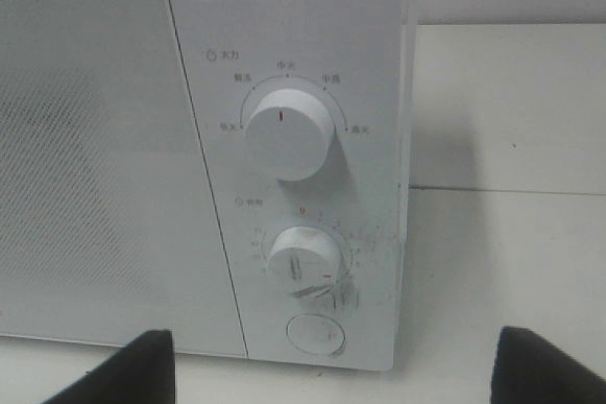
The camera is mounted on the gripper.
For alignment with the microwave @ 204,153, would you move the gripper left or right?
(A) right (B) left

(B) left

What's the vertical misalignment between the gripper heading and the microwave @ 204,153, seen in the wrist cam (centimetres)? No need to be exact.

Up: 2cm

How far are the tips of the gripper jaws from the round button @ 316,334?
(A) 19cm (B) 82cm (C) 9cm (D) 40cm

(A) 19cm

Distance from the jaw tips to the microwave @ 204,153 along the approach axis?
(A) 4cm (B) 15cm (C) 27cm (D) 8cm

(B) 15cm

